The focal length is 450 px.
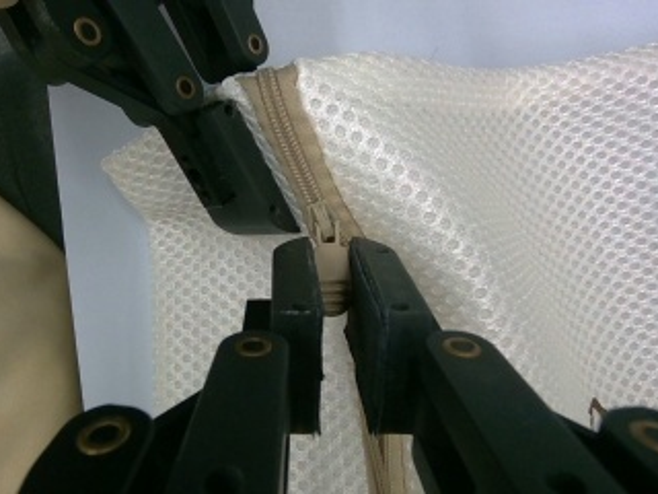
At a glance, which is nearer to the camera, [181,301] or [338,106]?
[338,106]

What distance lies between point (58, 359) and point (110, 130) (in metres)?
0.13

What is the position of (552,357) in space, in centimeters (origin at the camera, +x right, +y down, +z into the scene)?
(7.0, 3.5, 14.8)

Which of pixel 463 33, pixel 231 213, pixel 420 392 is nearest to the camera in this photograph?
pixel 420 392

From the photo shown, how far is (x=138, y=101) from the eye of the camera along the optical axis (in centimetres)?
11.3

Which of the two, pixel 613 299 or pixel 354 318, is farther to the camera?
pixel 613 299

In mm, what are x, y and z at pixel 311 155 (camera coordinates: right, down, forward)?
(-4, -22, 108)

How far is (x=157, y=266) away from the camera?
0.522 ft

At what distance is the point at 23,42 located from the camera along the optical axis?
10.3cm

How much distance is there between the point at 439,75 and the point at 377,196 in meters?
0.07

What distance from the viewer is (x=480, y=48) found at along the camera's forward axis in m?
0.17

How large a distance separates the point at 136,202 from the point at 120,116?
32 mm

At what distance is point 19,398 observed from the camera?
0.19 meters

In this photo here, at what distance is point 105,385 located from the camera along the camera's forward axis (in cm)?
15.0

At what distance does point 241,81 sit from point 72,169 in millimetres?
74

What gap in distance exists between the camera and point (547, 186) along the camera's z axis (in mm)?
164

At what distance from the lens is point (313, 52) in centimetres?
16.5

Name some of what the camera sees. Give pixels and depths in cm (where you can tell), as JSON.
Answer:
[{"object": "zipper", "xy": [293, 145], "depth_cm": 10.9}, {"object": "mesh bag", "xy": [554, 206]}]
